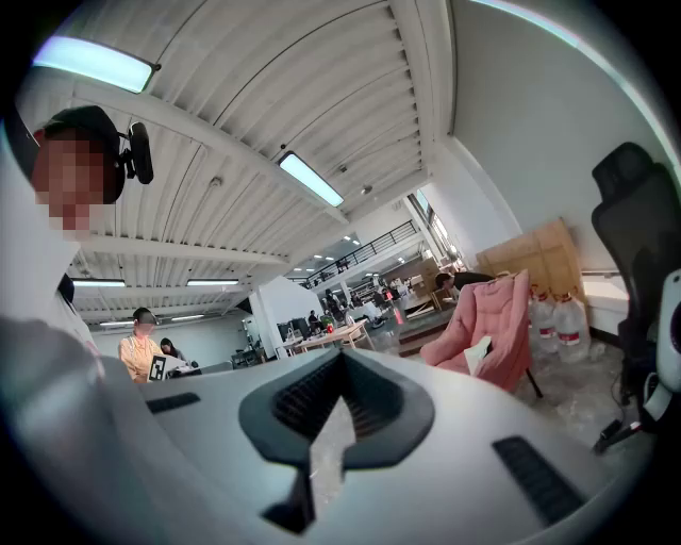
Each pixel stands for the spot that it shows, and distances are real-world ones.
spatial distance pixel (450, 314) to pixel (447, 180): 2.25 meters
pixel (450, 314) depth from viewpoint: 2.37 meters
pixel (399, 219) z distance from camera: 4.47 meters
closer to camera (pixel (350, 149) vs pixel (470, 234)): Pixel (350, 149)
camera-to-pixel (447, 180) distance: 2.14 meters
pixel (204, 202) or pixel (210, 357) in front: Pixel (204, 202)
